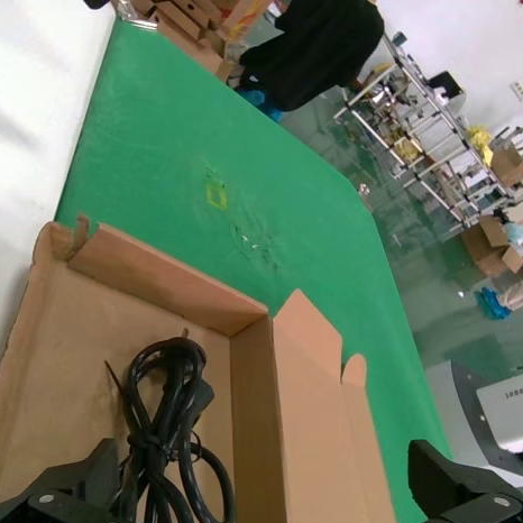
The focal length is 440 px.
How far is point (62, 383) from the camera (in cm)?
29.2
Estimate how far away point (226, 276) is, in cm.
47.8
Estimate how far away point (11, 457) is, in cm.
25.0
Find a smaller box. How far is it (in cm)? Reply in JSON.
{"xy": [510, 165], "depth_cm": 449.6}
